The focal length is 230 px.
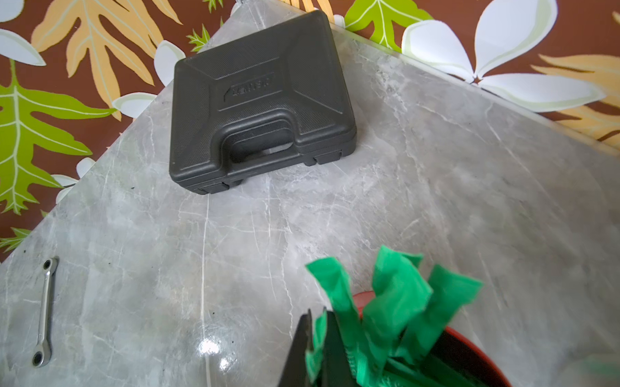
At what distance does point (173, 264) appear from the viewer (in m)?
0.311

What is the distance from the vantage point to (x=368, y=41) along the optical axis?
36.9cm

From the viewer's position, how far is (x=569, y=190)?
244 millimetres

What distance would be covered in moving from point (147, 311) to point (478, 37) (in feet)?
1.711

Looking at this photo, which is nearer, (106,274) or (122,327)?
(122,327)

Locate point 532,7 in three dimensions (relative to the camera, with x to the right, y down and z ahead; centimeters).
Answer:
(21.6, -16.9, 22.7)

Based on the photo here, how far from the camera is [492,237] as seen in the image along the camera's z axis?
24.5 centimetres

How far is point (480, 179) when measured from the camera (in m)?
0.264

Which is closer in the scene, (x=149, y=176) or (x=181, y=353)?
(x=181, y=353)

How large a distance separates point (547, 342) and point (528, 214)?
113 millimetres

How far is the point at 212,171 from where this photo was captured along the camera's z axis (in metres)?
0.275

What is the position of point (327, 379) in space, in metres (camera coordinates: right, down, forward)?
(0.005, 0.049, 0.065)

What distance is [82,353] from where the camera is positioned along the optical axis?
29.9 centimetres

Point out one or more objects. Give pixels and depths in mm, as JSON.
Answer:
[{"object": "green wrapped straw", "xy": [321, 322], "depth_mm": 89}]

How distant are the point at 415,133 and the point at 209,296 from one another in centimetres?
32.6

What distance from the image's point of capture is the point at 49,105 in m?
0.367

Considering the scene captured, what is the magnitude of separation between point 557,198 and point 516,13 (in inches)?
7.22

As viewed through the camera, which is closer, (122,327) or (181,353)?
(181,353)
